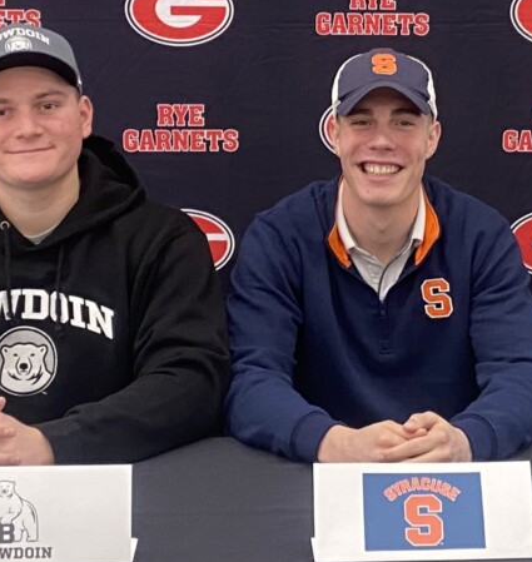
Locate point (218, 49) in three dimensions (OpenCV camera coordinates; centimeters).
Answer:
(-9, -46, 225)

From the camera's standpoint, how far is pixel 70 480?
117cm

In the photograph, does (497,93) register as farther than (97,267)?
Yes

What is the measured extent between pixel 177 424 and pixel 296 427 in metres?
0.16

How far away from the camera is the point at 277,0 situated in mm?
2224

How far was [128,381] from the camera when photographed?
1.72 meters

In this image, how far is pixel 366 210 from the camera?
1725 millimetres

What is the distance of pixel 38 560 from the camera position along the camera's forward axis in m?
1.17

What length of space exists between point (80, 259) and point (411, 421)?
59 cm

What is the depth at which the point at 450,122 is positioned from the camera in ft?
7.41

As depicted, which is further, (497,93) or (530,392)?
(497,93)

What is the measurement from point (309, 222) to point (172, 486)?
0.57 metres

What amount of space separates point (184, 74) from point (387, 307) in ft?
2.44

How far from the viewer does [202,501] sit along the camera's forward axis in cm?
134

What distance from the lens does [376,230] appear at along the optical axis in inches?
68.9

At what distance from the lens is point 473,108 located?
225 cm

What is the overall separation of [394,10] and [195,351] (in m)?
0.95

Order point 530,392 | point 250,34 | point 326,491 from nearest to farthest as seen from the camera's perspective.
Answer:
point 326,491, point 530,392, point 250,34

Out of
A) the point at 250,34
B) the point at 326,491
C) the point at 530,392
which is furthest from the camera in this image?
the point at 250,34

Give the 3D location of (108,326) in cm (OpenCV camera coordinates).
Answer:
(-23, 7, 169)

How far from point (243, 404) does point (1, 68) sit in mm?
597

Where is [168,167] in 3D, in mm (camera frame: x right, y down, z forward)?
(-196, -231, 2314)

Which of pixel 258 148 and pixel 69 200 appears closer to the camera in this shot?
pixel 69 200
